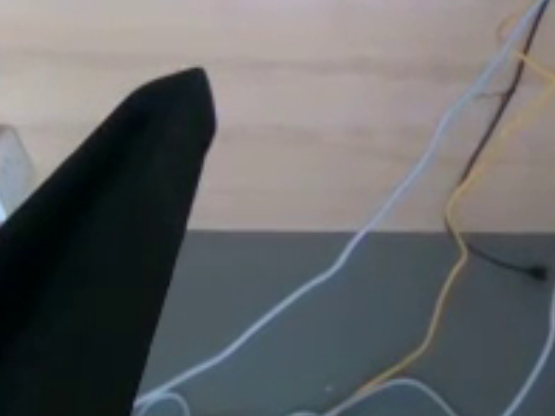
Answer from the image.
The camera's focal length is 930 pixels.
Input: What is the distance between pixel column 522, row 247 and pixel column 109, row 32, measured point to point, in cm? Just the number.
Output: 59
Input: Pixel column 219, row 193 is how far from pixel column 77, row 49, in cm? Just the number.
Output: 28
Input: Range to pixel column 219, row 193, in cm? Just the number.
Output: 131
